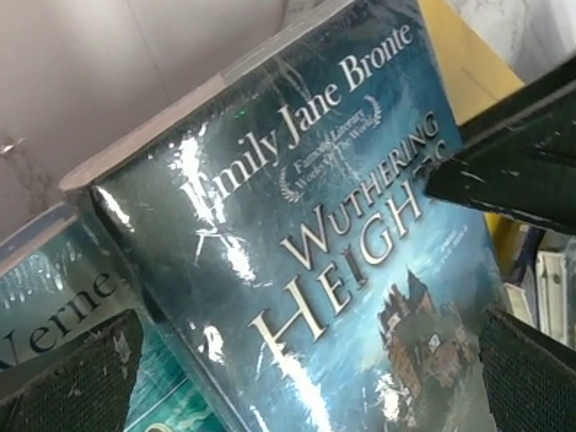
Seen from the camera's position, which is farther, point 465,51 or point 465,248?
point 465,51

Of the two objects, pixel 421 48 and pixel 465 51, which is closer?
pixel 421 48

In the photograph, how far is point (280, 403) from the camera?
175 millimetres

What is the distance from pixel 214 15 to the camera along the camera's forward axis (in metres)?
0.223

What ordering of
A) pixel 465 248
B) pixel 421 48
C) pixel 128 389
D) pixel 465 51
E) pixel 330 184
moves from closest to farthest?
pixel 128 389 → pixel 330 184 → pixel 421 48 → pixel 465 248 → pixel 465 51

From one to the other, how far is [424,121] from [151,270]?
0.410 ft

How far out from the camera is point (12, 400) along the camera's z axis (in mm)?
86

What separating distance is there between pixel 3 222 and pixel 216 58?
99 mm

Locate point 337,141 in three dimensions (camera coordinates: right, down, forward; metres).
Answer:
(0.016, -0.024, 0.184)

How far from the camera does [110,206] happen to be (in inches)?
5.32

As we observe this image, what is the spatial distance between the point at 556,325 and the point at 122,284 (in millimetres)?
238

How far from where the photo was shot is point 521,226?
0.950 ft

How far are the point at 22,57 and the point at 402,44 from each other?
12.8cm

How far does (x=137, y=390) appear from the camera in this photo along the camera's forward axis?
0.526 ft

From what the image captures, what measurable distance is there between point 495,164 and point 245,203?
9.1cm

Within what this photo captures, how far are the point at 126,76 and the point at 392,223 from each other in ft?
0.356

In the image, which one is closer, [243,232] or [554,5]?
[243,232]

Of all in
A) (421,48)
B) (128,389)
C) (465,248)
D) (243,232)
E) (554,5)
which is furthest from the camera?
(554,5)

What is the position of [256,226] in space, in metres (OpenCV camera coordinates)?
(-0.009, 0.003, 0.164)

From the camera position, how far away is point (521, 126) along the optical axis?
0.613ft

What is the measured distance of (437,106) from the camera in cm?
22.4

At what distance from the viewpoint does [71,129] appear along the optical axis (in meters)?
0.193

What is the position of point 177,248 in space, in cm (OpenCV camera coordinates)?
(-2.8, 0.8, 14.7)
